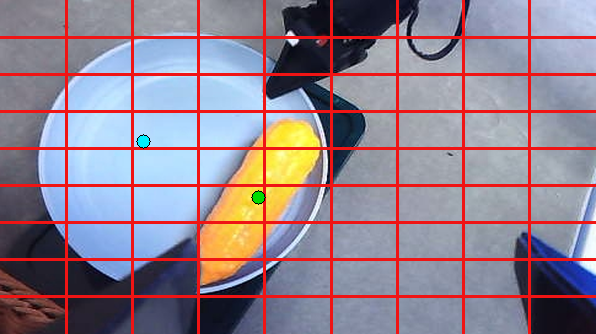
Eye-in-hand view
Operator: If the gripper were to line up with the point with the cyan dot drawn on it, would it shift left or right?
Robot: left
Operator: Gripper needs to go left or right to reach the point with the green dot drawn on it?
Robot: left
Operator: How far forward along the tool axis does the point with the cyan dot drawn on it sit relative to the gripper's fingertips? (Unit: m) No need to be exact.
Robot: 0.32
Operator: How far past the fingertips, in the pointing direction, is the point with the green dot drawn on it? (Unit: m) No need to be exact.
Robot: 0.26
